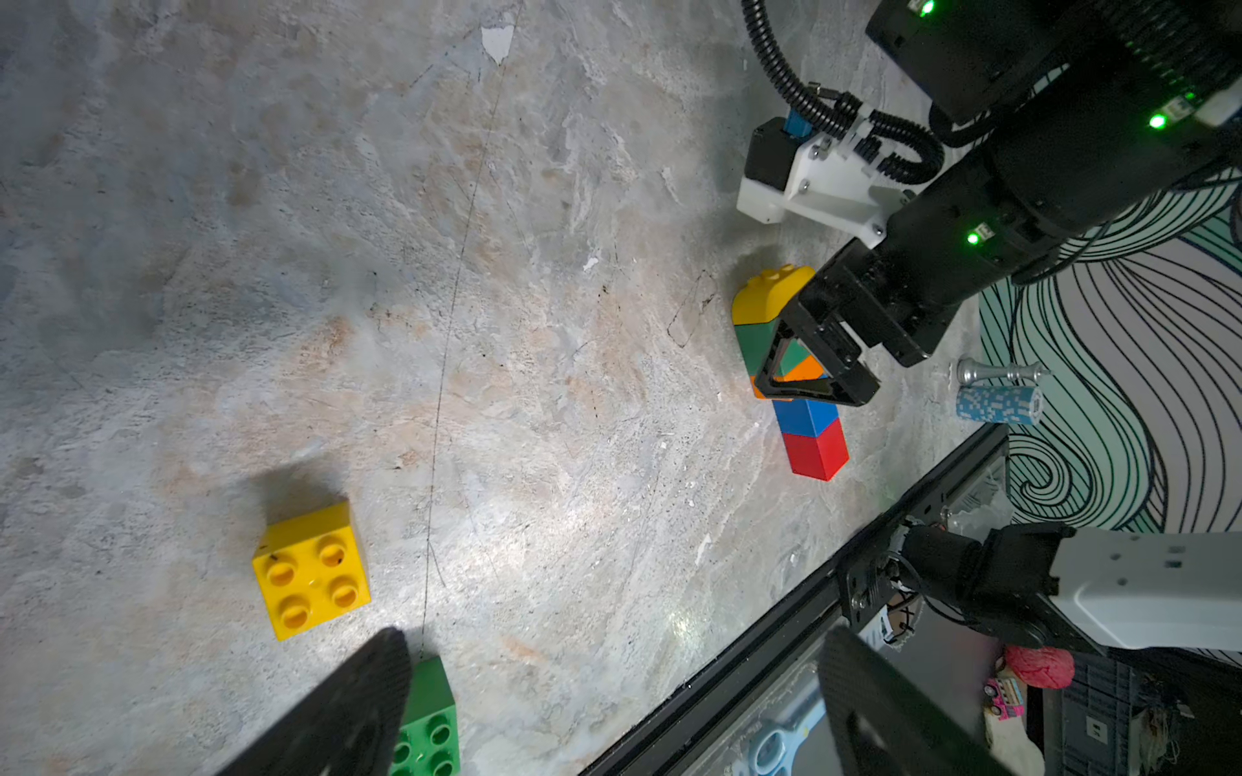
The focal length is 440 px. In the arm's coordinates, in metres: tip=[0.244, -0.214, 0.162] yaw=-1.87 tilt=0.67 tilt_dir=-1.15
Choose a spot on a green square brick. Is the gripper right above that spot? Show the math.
Green square brick: at (424, 753)
Spot straight below the gripper: (460, 487)
Error right in the picture ≈ -0.025 m
Error up in the picture ≈ -0.100 m
Picture right, in the arm's axes = (cos(yaw), sin(yaw)) = (cos(-1.87), sin(-1.87)) = (-0.295, -0.956)
Picture up, in the arm's axes = (-sin(yaw), cos(yaw)) = (0.956, -0.295)
Move = error right × picture right + error up × picture up = -0.025 × (-0.295, -0.956) + (-0.100) × (0.956, -0.295) = (-0.088, 0.053) m
Target = tip + move = (0.244, -0.214) + (-0.088, 0.053) = (0.156, -0.161) m
Length of the move = √((-0.088)² + 0.053²) = 0.103 m
Lined up (within 0.02 m)? 0.103 ≥ 0.02, so no
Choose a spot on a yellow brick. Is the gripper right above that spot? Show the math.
Yellow brick: at (308, 559)
Spot straight below the gripper: (460, 487)
Error right in the picture ≈ -0.064 m
Error up in the picture ≈ -0.010 m
Picture right, in the arm's axes = (cos(yaw), sin(yaw)) = (cos(-1.87), sin(-1.87)) = (-0.295, -0.956)
Picture up, in the arm's axes = (-sin(yaw), cos(yaw)) = (0.956, -0.295)
Move = error right × picture right + error up × picture up = -0.064 × (-0.295, -0.956) + (-0.010) × (0.956, -0.295) = (0.009, 0.064) m
Target = tip + move = (0.244, -0.214) + (0.009, 0.064) = (0.253, -0.150) m
Length of the move = √(0.009² + 0.064²) = 0.065 m
Lined up (within 0.02 m)? 0.065 ≥ 0.02, so no
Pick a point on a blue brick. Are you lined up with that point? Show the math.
Blue brick: at (804, 416)
Spot straight below the gripper: (460, 487)
Error right in the picture ≈ 0.250 m
Error up in the picture ≈ 0.026 m
Picture right, in the arm's axes = (cos(yaw), sin(yaw)) = (cos(-1.87), sin(-1.87)) = (-0.295, -0.956)
Picture up, in the arm's axes = (-sin(yaw), cos(yaw)) = (0.956, -0.295)
Move = error right × picture right + error up × picture up = 0.250 × (-0.295, -0.956) + 0.026 × (0.956, -0.295) = (-0.049, -0.247) m
Target = tip + move = (0.244, -0.214) + (-0.049, -0.247) = (0.195, -0.461) m
Length of the move = √((-0.049)² + (-0.247)²) = 0.252 m
Lined up (within 0.02 m)? 0.252 ≥ 0.02, so no
